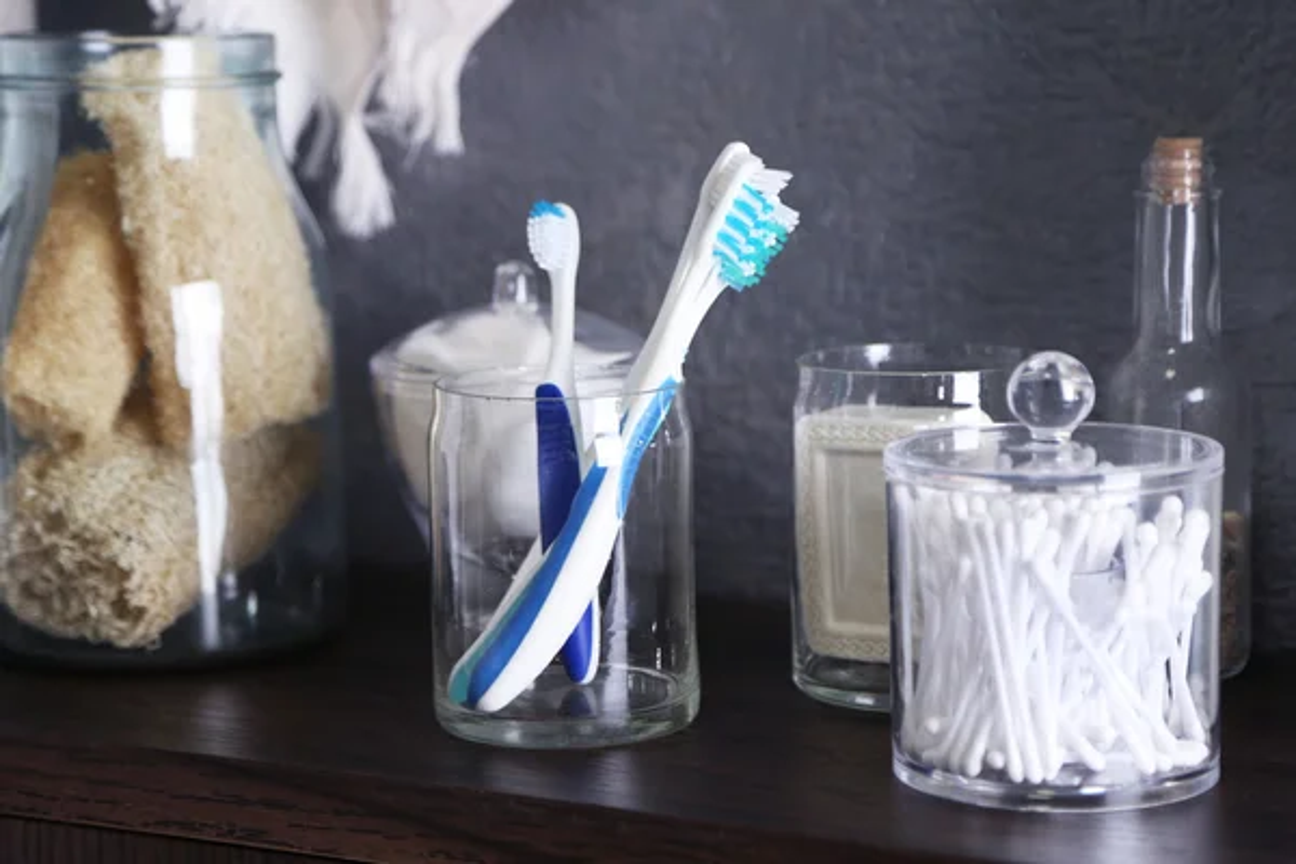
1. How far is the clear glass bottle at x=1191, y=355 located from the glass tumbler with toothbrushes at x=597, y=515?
8.0 inches
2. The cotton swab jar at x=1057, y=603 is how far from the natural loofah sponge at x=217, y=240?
12.6 inches
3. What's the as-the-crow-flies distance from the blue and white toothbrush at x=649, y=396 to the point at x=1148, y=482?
6.1 inches
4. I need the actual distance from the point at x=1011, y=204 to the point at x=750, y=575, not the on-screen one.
6.7 inches
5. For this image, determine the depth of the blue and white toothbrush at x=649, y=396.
34.5 inches
